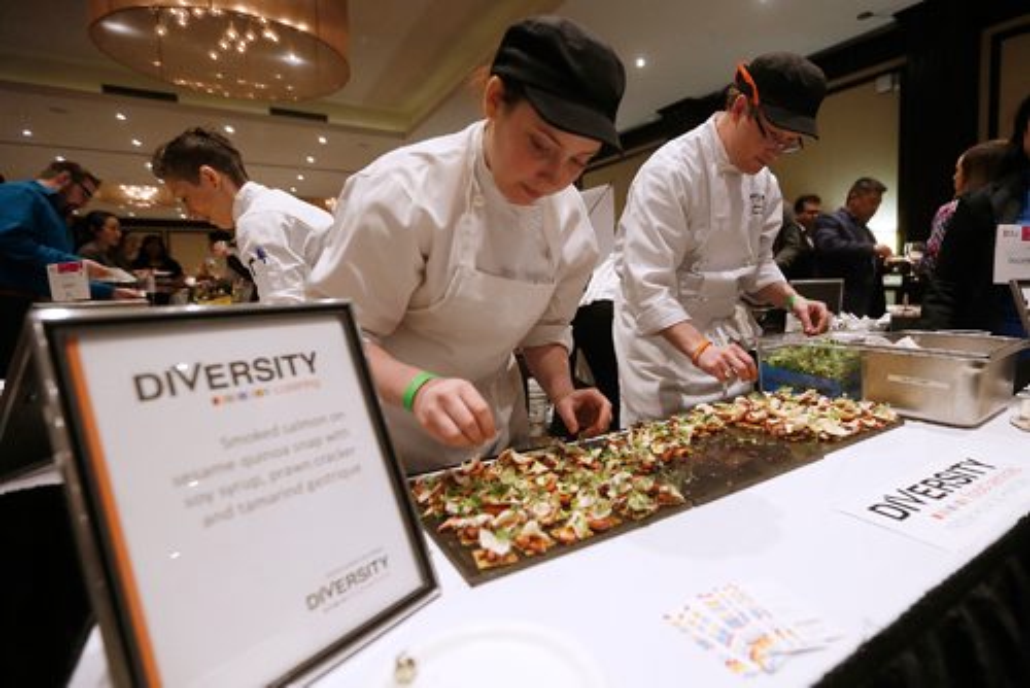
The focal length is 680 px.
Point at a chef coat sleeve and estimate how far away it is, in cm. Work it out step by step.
Position in the image: (654, 248)
Endpoints: (649, 334), (658, 165)
Size in pixels = √((658 - 649)² + (334 - 165)²) = 169 px
Real size ≈ 39.5 cm
Distance from the camera = focal length × real size / size in pixels = 680 × 39.5 / 169 = 158.9 cm
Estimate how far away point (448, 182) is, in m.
1.133
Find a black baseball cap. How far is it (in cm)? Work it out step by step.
Position in the image: (565, 75)
Endpoints: (509, 27), (621, 145)
Size in pixels = √((621 - 509)² + (145 - 27)²) = 163 px
Real size ≈ 23.6 cm
Distance from the camera = focal length × real size / size in pixels = 680 × 23.6 / 163 = 98.5 cm
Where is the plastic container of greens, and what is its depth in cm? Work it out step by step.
Position in the image: (810, 367)
Endpoints: (759, 361), (860, 371)
Size in pixels = √((860 - 759)² + (371 - 361)²) = 101 px
Real size ≈ 23.1 cm
Distance from the camera = focal length × real size / size in pixels = 680 × 23.1 / 101 = 155.5 cm
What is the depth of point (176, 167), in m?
2.028
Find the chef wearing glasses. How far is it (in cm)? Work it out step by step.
Position in the image: (709, 244)
Endpoints: (651, 417), (775, 54)
Size in pixels = √((775 - 651)² + (417 - 54)²) = 384 px
Real size ≈ 92.4 cm
Distance from the camera = focal length × real size / size in pixels = 680 × 92.4 / 384 = 163.6 cm
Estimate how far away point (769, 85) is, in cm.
143.9
